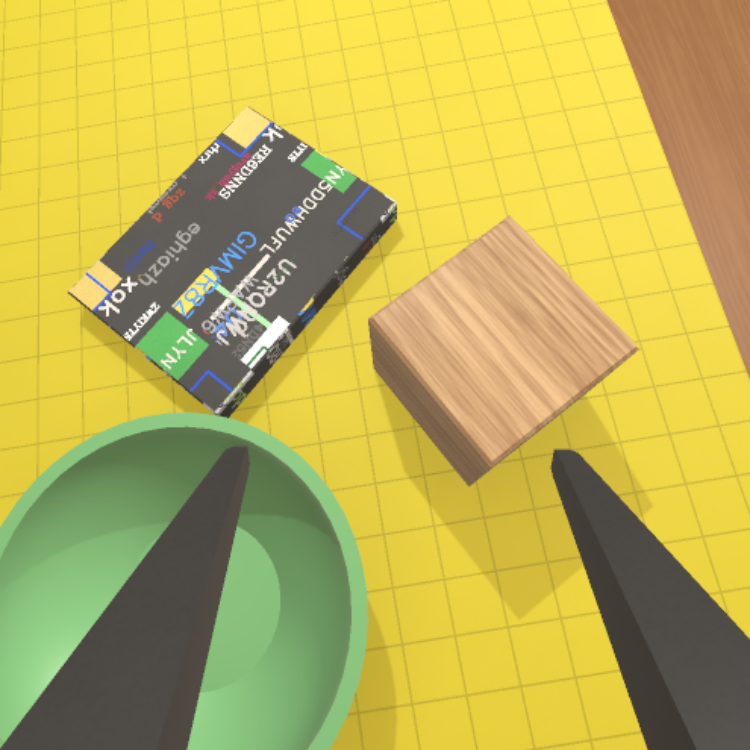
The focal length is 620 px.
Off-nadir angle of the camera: 16 deg
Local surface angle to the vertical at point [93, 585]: 52 deg
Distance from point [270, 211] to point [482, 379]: 11.4 centimetres
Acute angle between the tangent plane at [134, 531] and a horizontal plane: 35 deg
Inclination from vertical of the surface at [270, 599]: 90 deg
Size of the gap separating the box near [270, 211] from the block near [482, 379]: 3.1 centimetres
